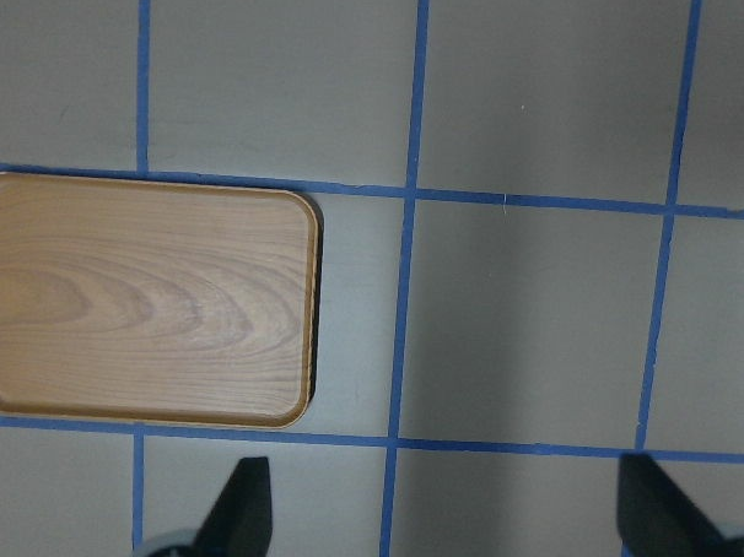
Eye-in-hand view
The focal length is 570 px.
Q: from the fingertips, is the tray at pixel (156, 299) under 0.8 meters away
Yes or no?
A: yes
